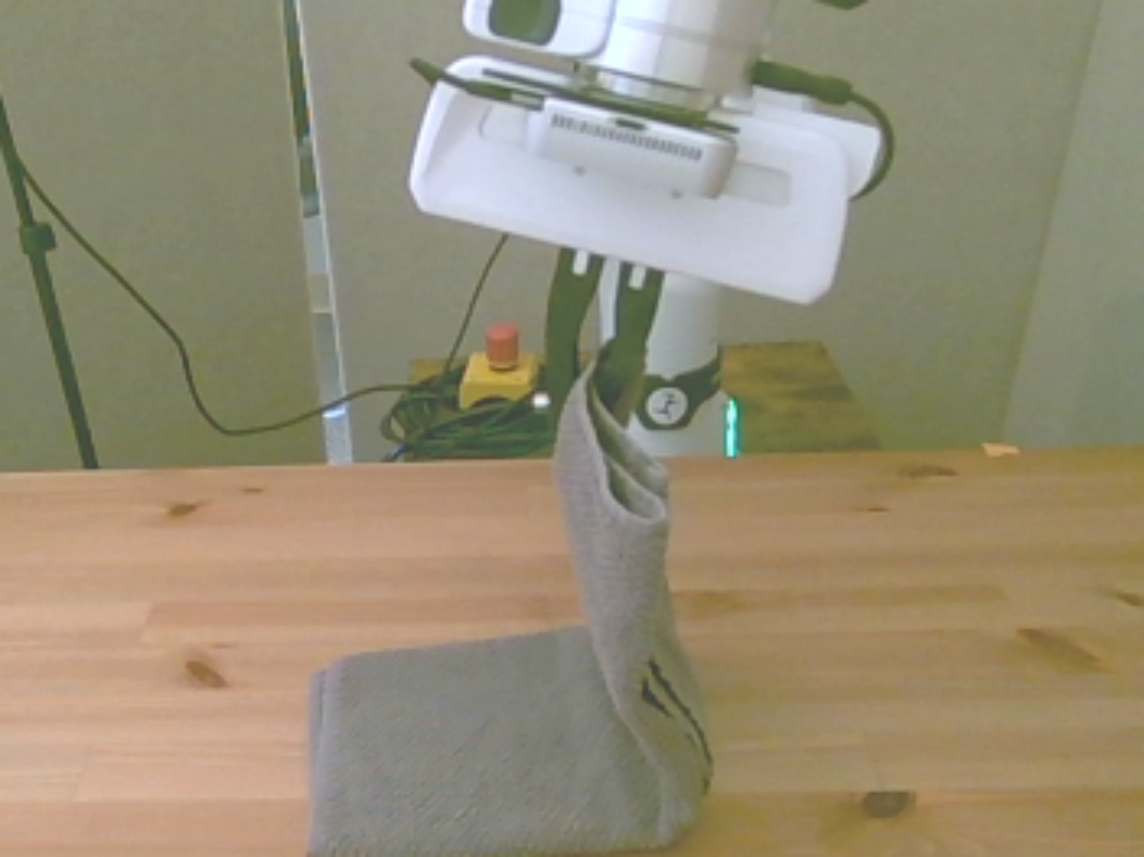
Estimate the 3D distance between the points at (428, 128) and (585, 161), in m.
0.073
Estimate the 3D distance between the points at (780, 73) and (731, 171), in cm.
4.5
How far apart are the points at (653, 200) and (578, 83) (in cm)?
6.1
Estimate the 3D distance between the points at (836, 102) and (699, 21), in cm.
7.7
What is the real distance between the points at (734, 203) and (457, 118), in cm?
13.0
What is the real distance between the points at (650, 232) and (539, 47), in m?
0.094
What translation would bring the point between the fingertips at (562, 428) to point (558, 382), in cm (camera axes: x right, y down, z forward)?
-0.3, -2.0, -2.0
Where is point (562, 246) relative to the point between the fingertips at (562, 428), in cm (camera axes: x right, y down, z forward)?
-0.3, -8.1, -4.4
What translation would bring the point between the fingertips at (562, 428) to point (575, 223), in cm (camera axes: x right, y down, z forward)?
0.2, -8.8, -5.6
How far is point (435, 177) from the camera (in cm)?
59.4
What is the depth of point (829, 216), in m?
0.564
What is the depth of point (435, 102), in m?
0.578
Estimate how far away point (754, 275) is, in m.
0.580
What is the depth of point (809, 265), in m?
0.573
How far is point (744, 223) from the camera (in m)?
0.573
